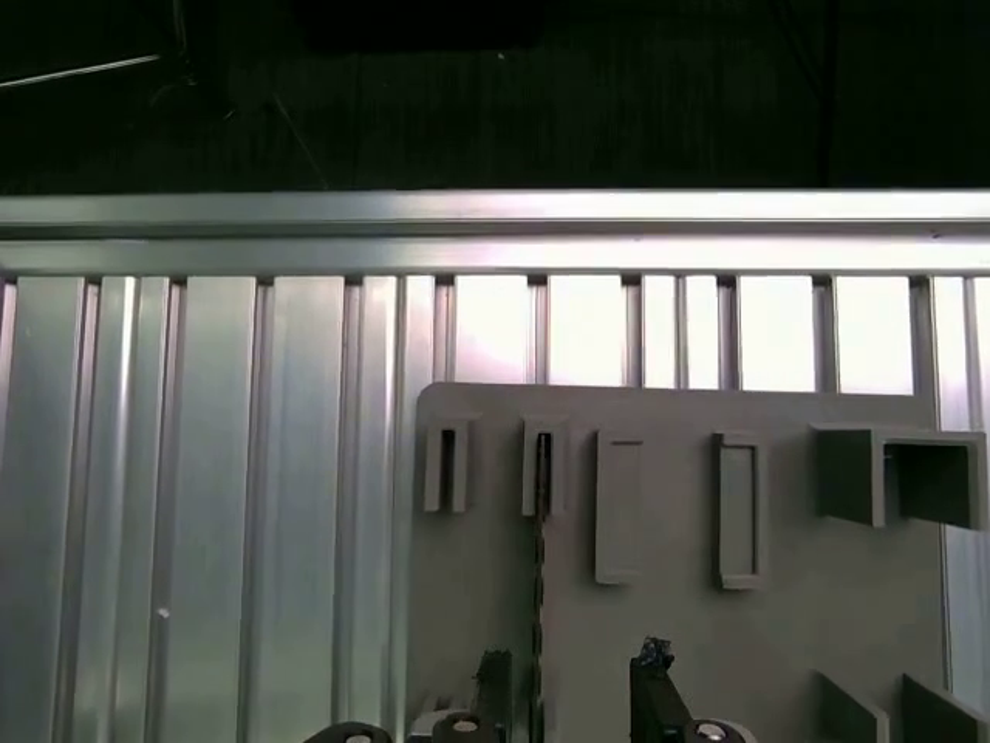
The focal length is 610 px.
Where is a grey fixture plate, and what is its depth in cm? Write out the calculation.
Position in the image: (837, 596)
Edge pixels: (411, 561), (940, 575)
Size in the image = √((940 − 411)² + (575 − 561)²) = 529 px
Actual size ≈ 20.9 cm
Depth = focal length × actual size ÷ size in the image = 610 × 20.9 ÷ 529 = 24.1 cm
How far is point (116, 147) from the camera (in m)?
1.08
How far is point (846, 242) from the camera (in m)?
0.26
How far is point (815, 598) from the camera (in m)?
0.24
